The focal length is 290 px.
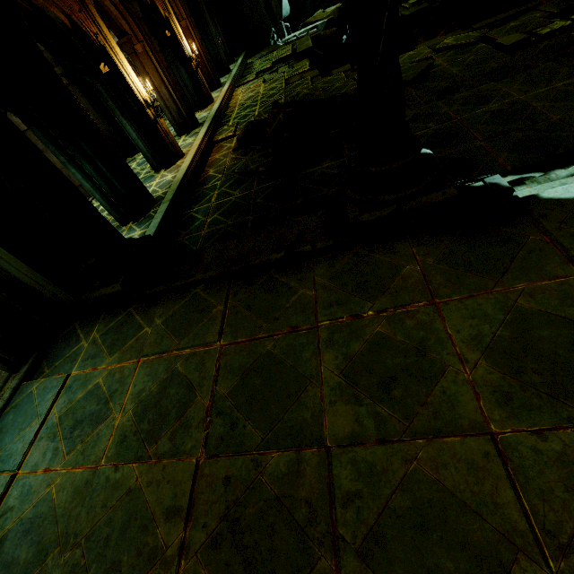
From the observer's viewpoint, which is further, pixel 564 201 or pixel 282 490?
pixel 564 201

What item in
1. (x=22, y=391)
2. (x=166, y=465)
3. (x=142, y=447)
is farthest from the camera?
(x=22, y=391)

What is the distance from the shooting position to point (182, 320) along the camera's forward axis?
3588 mm

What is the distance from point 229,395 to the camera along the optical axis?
2.76 m

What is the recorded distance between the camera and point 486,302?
245 centimetres

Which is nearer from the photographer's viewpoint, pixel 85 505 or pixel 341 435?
pixel 341 435

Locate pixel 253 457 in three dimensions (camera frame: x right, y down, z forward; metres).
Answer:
(-0.27, 1.37, 2.29)

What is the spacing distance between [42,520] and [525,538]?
3.69m

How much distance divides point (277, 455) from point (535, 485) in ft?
5.35

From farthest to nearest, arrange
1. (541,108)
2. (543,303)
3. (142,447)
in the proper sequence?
(541,108), (142,447), (543,303)

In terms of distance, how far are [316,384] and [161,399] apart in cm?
164

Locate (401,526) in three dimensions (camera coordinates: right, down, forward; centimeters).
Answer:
(68, 143, 171)

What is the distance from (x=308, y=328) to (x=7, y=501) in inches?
135

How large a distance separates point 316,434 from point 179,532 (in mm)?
1209

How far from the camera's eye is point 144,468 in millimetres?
2514

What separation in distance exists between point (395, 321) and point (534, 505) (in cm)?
142

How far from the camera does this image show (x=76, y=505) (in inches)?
100

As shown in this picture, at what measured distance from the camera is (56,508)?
102 inches

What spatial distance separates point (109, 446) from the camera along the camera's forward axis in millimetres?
2826

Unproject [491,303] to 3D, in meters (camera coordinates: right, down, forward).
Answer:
(1.73, 0.14, 2.42)

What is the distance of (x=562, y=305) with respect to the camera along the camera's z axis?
2.22m

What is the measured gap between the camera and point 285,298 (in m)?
3.28

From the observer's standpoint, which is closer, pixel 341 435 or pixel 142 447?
pixel 341 435
